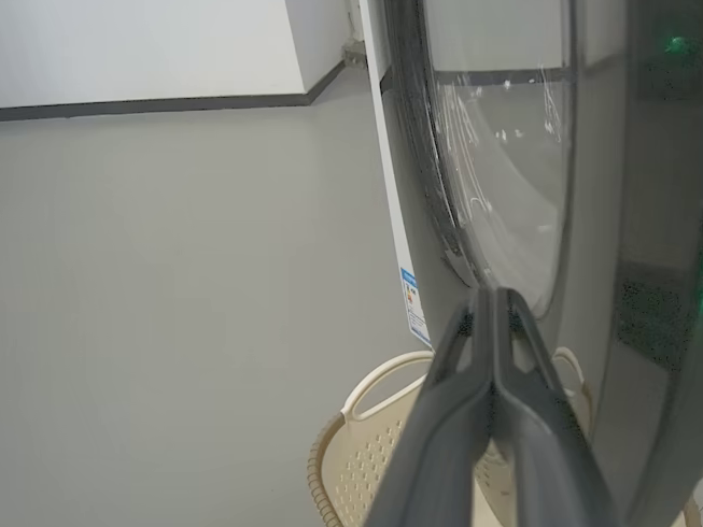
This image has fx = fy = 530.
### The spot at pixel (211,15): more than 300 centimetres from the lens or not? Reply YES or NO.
NO

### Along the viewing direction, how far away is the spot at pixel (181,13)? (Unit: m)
approximately 1.561 metres

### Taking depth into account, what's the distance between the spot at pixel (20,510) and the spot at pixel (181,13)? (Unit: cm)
approximately 133.6 centimetres

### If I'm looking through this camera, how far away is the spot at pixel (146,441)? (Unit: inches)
approximately 26.8 inches

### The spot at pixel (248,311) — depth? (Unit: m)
approximately 0.849 metres

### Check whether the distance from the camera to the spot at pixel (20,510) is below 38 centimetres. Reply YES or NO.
NO

